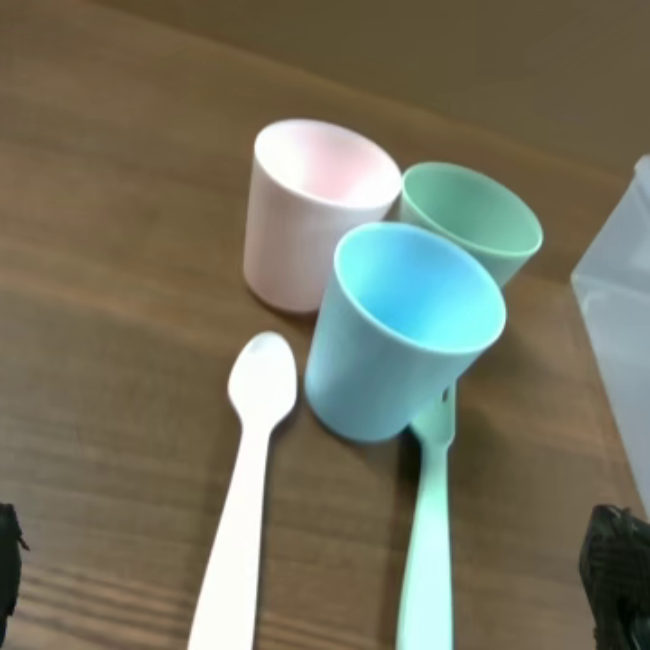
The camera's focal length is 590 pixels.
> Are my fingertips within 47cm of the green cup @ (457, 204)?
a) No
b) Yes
b) Yes
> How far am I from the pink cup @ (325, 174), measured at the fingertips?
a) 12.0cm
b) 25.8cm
b) 25.8cm
